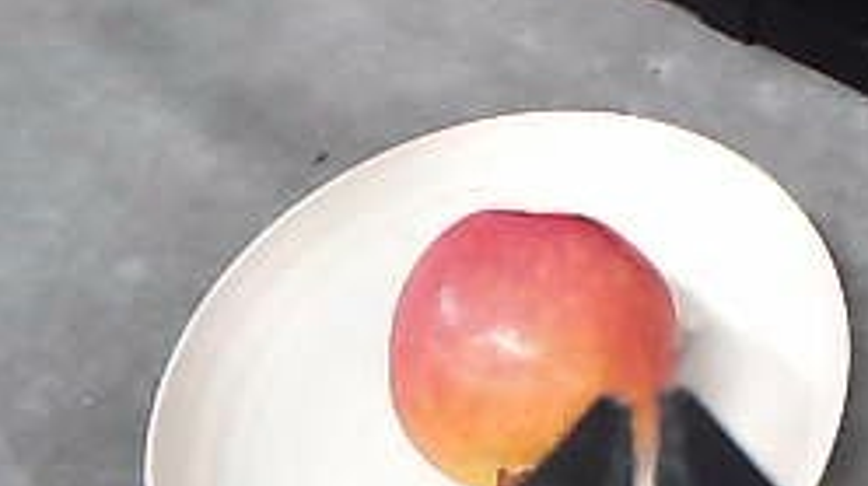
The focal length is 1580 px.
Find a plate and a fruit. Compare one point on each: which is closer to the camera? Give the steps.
Plate: pixel (274, 463), depth ≈ 45.5 cm
Fruit: pixel (523, 333), depth ≈ 39.7 cm
Compare the depths: 39.7 < 45.5
Closer: fruit
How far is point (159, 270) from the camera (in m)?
0.531
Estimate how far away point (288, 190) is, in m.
0.549
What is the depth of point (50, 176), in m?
0.574
